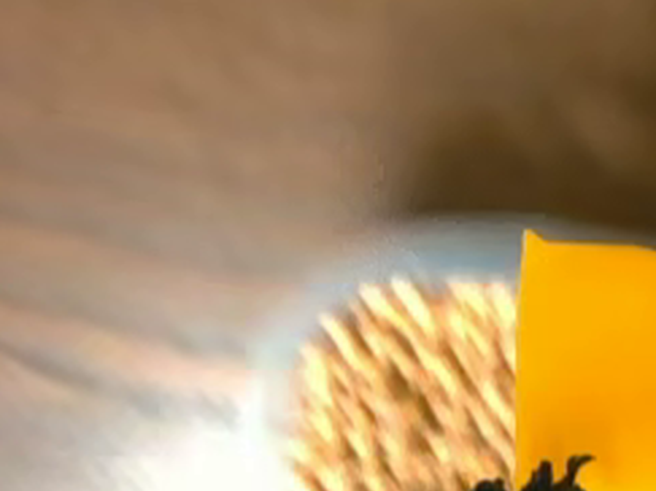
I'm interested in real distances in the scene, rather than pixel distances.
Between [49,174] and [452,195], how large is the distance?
0.377 ft

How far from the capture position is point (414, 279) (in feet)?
0.598

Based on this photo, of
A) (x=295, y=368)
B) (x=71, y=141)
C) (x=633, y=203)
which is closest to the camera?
(x=295, y=368)

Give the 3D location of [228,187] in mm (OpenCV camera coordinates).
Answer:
(-27, -17, 259)

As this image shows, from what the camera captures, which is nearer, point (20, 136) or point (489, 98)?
point (489, 98)

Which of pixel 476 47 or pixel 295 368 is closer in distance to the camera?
pixel 295 368

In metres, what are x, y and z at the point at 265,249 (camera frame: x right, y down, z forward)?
(-0.016, 0.001, 0.259)

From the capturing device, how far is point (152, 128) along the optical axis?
26.0cm

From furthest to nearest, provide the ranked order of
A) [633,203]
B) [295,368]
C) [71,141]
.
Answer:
1. [71,141]
2. [633,203]
3. [295,368]

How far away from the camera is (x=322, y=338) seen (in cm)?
19.4

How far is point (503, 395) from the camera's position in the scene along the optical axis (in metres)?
0.197

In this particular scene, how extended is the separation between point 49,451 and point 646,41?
212 mm

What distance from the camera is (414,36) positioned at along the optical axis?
0.794 ft

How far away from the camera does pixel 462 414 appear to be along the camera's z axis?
197 millimetres

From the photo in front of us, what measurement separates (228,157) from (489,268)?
0.103 m

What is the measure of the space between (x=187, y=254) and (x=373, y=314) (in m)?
0.086

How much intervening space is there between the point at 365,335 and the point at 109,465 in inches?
4.74

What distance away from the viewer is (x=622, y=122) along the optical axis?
0.234 metres

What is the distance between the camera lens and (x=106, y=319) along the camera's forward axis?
272mm

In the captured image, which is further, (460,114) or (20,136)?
(20,136)

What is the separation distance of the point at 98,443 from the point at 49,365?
2.7cm

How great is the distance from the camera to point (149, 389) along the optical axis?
27.3cm

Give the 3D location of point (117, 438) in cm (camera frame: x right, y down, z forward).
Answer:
(-6.1, 5.8, 27.8)
